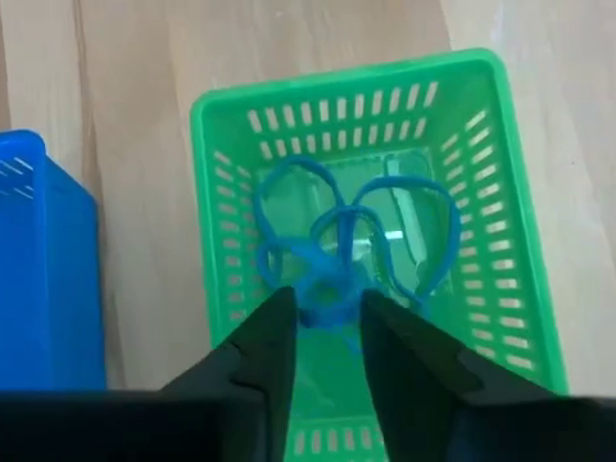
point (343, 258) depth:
19.6 centimeters
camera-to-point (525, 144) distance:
19.9 centimeters
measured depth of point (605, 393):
18.4 centimeters
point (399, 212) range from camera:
19.7 centimeters
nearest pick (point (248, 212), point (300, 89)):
Point (300, 89)
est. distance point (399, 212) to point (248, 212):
7.1 centimeters
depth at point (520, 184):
14.0 centimeters
